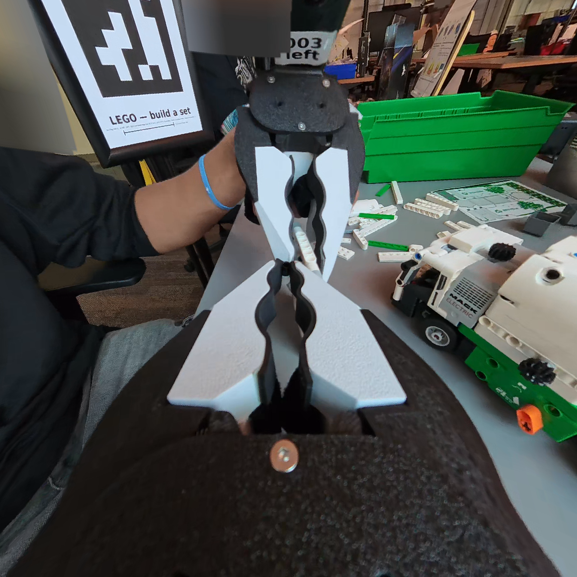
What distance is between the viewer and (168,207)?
33.5 centimetres

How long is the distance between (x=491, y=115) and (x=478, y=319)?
393 millimetres

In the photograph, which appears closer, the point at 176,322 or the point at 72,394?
the point at 72,394

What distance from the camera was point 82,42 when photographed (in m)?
0.339

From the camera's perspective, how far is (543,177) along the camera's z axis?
1.360 feet

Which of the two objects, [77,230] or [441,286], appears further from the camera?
[77,230]

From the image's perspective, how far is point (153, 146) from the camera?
457 mm

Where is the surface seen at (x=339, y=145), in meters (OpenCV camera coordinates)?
(0.036, -0.103, 0.174)

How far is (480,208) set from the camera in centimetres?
35.5

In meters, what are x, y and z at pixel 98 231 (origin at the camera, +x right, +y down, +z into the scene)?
(-0.262, -0.079, 0.335)

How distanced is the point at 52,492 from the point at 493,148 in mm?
745

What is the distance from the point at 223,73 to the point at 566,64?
3.005 metres

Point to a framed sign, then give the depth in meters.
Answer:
(125, 71), 0.387 meters

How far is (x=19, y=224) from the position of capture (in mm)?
273

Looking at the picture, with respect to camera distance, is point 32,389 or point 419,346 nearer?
point 419,346

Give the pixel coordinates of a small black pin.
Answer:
(286,269)

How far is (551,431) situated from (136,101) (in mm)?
633

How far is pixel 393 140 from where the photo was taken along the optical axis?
1.306 ft

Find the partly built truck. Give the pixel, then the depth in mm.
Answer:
(487, 312), 147 mm

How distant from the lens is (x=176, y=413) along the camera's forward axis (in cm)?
6.1

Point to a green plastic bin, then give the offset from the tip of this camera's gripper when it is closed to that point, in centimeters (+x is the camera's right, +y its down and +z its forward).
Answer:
(453, 137), offset (26.5, -22.7, 23.6)
